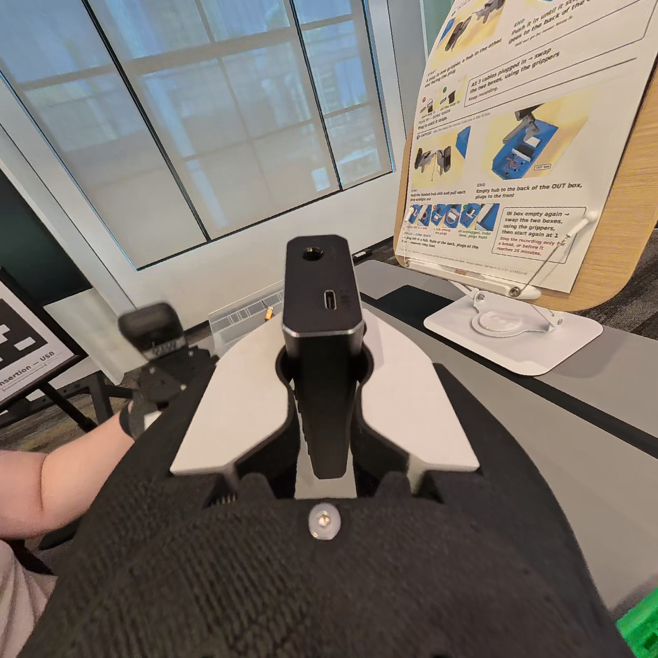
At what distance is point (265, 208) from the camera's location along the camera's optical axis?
288.0cm

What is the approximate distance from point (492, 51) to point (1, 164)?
2.905m

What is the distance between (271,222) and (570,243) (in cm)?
292.7

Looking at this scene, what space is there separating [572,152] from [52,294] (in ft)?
5.646

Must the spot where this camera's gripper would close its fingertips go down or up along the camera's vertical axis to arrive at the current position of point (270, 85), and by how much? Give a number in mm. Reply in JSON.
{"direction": "up", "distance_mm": 2244}

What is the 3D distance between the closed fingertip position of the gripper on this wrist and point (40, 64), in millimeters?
3320

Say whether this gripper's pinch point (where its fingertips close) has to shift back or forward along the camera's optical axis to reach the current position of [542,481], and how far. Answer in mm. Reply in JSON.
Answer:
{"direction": "back", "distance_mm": 85}

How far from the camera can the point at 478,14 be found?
1.129 feet

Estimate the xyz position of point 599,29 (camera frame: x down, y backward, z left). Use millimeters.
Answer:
(-256, -235, -231)

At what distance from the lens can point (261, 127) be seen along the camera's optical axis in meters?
2.634

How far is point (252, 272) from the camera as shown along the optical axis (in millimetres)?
2969

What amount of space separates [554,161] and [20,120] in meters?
3.245

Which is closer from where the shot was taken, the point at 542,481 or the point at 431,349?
the point at 542,481

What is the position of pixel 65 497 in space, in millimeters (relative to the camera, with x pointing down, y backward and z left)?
(219, -359, 342)

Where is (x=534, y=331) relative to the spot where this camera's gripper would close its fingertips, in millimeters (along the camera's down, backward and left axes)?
(10, -293, -327)

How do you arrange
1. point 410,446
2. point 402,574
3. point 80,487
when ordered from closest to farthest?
point 402,574, point 410,446, point 80,487

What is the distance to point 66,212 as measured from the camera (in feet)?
7.299

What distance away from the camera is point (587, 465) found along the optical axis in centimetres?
27.4

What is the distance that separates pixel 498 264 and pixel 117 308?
291.2 centimetres

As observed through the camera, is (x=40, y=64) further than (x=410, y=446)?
Yes

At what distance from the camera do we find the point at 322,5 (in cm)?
250.0

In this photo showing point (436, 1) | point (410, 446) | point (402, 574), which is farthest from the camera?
point (436, 1)

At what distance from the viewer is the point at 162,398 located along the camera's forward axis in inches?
10.88

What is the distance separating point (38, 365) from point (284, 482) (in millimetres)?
892

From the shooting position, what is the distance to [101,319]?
2369 millimetres

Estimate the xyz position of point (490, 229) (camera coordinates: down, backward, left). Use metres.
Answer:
(-0.125, -0.346, -0.202)

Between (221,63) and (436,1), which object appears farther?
(436,1)
